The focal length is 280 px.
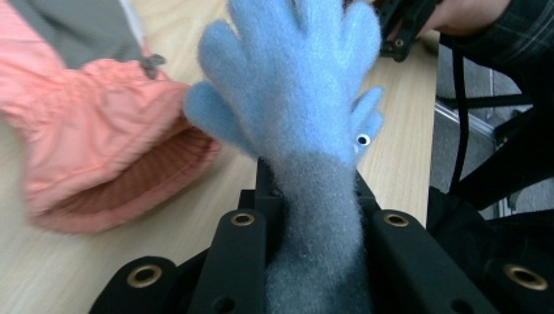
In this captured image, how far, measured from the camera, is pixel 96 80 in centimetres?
14.0

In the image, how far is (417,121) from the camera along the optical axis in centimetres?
26.2

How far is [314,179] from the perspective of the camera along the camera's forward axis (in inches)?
3.12

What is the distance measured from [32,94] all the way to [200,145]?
3.12 inches

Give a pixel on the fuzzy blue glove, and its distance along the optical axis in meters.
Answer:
(294, 85), 0.086 meters

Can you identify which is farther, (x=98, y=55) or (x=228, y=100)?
(x=98, y=55)

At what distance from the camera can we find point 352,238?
0.074 metres

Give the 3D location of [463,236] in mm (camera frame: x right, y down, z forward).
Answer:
(215, 91, 326)

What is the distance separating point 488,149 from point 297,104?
1.495 metres

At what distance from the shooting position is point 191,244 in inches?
6.33

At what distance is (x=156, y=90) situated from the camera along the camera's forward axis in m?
0.140

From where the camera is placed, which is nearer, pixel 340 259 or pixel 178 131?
pixel 340 259

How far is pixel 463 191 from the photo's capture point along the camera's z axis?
464mm

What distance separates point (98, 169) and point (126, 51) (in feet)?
0.260

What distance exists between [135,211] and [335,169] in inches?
4.52

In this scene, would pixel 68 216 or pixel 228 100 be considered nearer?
pixel 228 100

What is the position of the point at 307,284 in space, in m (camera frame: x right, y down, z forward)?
(0.008, 0.031, 0.070)

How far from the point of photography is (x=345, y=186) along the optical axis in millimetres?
80
